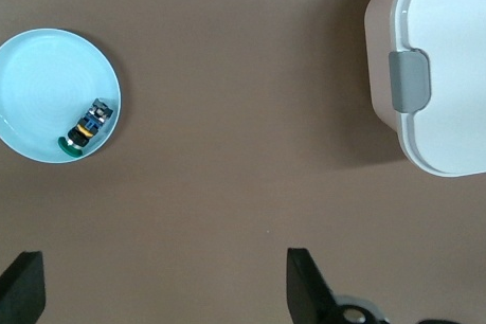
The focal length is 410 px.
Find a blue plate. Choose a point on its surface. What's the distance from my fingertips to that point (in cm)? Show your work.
Where the fingertips would meet: at (168, 257), depth ~ 16.4 cm
Blue plate: at (43, 78), depth ~ 56.0 cm
Forward = object depth - fingertip depth = 56.0 - 16.4 = 39.6 cm
Right of the fingertips ~ -19.5 cm
Down from the fingertips ~ -9.4 cm
Distance = sqrt(forward**2 + right**2 + down**2) = sqrt(39.6**2 + (-19.5)**2 + (-9.4)**2) = 45.1 cm
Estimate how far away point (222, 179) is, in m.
0.598
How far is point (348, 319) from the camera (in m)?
0.102
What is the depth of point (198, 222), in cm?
61.2
